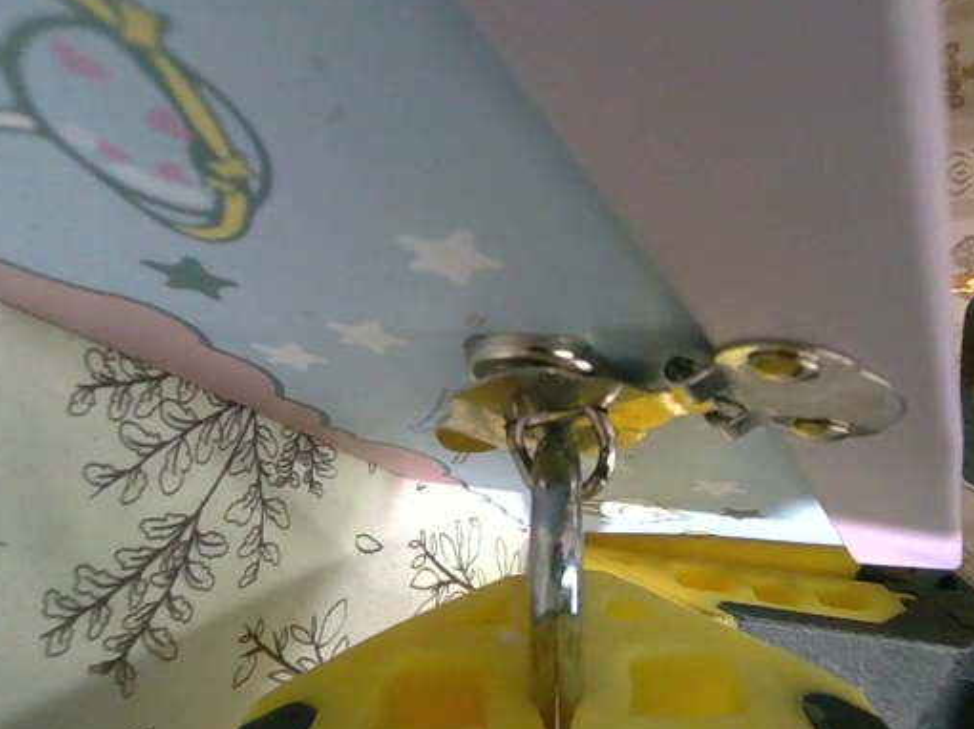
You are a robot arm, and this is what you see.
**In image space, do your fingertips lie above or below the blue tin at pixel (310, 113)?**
below

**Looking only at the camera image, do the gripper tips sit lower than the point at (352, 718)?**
no

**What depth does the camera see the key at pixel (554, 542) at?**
70 mm

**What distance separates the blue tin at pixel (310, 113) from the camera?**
47 mm

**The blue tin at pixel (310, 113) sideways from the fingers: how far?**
16 mm left

